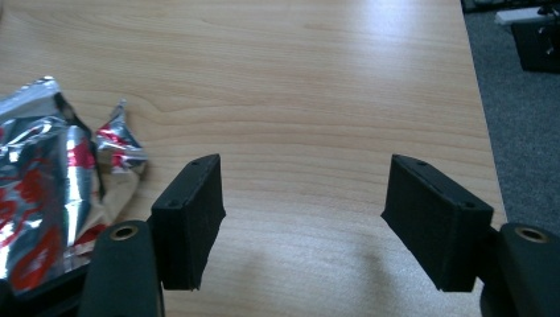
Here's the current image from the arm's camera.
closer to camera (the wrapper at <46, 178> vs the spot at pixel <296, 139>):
the wrapper at <46, 178>
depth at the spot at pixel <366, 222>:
13.1 cm
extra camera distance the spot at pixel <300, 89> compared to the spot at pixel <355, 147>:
3.1 cm
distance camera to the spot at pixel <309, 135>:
16.4 cm
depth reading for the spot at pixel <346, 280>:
11.7 cm
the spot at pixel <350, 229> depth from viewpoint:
13.0 cm
